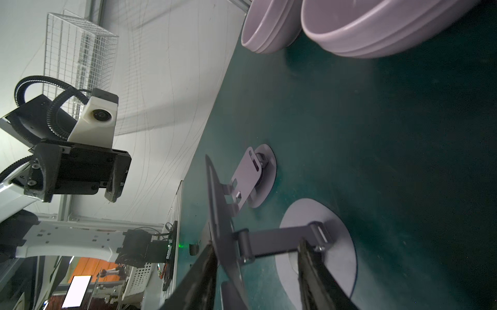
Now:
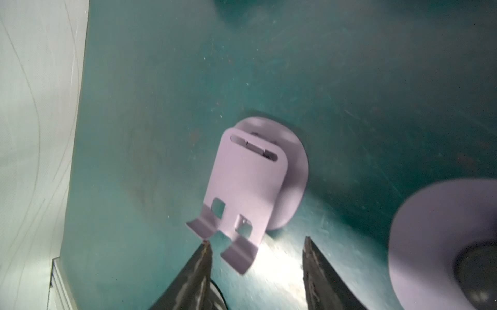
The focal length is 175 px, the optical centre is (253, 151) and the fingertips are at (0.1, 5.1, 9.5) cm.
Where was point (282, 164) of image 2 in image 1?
[258, 173]
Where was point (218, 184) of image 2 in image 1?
[238, 172]
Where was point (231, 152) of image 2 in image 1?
[246, 159]
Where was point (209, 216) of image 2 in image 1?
[231, 186]
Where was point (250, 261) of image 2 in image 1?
[235, 214]
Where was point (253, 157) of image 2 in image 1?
[252, 165]
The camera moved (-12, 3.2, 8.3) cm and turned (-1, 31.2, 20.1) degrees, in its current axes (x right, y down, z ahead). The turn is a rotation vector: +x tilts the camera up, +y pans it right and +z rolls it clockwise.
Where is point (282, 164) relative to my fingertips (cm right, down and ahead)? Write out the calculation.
Same point in image 1: (258, 173)
Lens distortion: small
With the camera's turn undone = (258, 173) rotated by (1, -31.2, -20.1) degrees = (165, 188)
Parallax in x = 165 - 282 = -117 px
Pixels from centre = 165 - 253 = -88 px
Depth = (focal length * move right - pixels from centre * move ahead) / parallax = (175 * (-12) - (-88) * 8.3) / (-117) = (-2100 - (-730.4)) / (-117) = -1369.6 / (-117) = 11.7 cm
Right of the camera = (x - centre x) * depth / focal length = (282 - 253) * 11.7 / 175 = 1.9 cm
Down from the camera = (y - centre y) * depth / focal length = (164 - 151) * 11.7 / 175 = 0.9 cm
Offset = (right, down, depth) - fingertips = (1.9, 0.9, 11.7) - (0.1, 5.1, 9.5) = (1.8, -4.2, 2.2) cm
Would closing now pinch that exact spot? no
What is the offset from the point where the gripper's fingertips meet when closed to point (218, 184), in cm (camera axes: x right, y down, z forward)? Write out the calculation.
Same point in image 1: (238, 172)
Lens distortion: small
With the camera's turn undone = (238, 172) rotated by (1, -31.2, -20.1) degrees = (139, 197)
Parallax in x = 139 - 218 = -79 px
Pixels from centre = 139 - 253 = -114 px
Depth = (focal length * move right - pixels from centre * move ahead) / parallax = (175 * (-12) - (-114) * 8.3) / (-79) = (-2100 - (-946.2)) / (-79) = -1153.8 / (-79) = 14.6 cm
Right of the camera: about -3.0 cm
Down from the camera: about 2.6 cm
Offset = (right, down, depth) - fingertips = (-3.0, 2.6, 14.6) - (0.1, 5.1, 9.5) = (-3.1, -2.5, 5.1) cm
Would closing now pinch that exact spot? no
